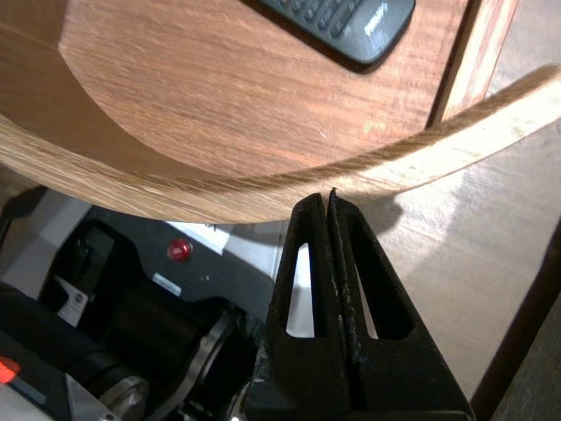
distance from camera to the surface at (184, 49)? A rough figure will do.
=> 10 inches
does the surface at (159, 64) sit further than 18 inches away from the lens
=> No
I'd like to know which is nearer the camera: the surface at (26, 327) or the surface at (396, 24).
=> The surface at (396, 24)
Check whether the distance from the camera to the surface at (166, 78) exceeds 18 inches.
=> No
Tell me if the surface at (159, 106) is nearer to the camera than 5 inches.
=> No
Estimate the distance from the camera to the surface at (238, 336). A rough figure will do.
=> 23 inches
